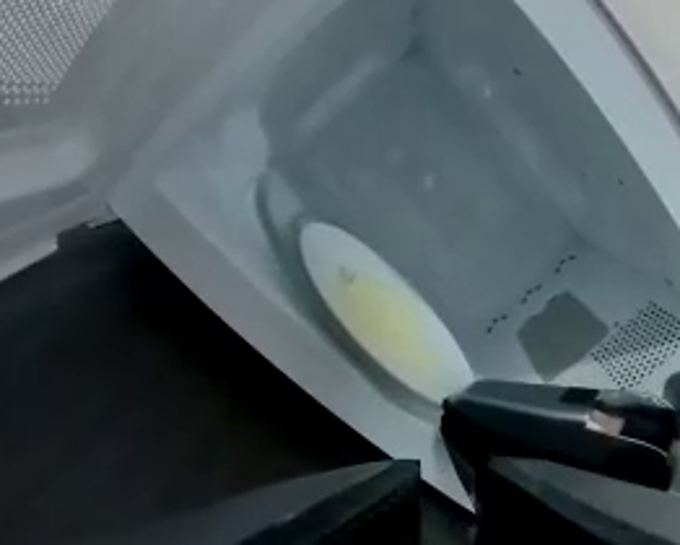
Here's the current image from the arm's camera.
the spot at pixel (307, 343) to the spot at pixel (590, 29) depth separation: 3.1 in
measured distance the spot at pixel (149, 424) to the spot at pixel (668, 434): 8.1 in
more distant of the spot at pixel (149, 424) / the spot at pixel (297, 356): the spot at pixel (297, 356)
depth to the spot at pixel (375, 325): 9.3 in
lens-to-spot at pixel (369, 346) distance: 8.5 in
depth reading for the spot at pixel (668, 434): 4.3 in
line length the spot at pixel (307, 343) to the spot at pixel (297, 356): 0.4 in
